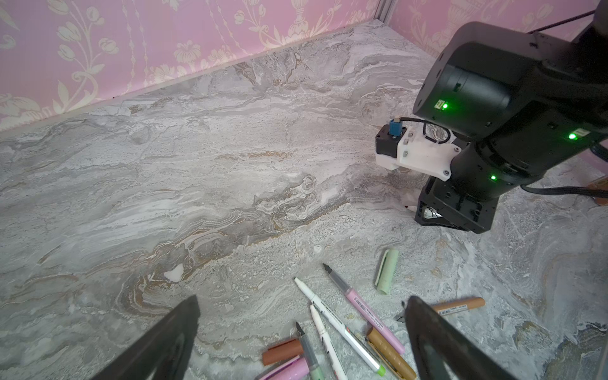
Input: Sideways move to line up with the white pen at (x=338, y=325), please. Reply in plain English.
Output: Should be 4.4 cm to the right.
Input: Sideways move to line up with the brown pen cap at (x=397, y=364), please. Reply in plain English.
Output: Should be 10.5 cm to the right.
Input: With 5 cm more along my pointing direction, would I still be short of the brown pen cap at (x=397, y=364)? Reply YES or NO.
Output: YES
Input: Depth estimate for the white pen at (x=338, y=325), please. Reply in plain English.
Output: It's roughly 24.2 cm from the lens.
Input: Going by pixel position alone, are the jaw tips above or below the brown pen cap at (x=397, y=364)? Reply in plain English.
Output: In the photo, the jaw tips are above the brown pen cap at (x=397, y=364).
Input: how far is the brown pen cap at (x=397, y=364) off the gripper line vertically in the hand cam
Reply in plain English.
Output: Moving 17.6 cm down aligns it.
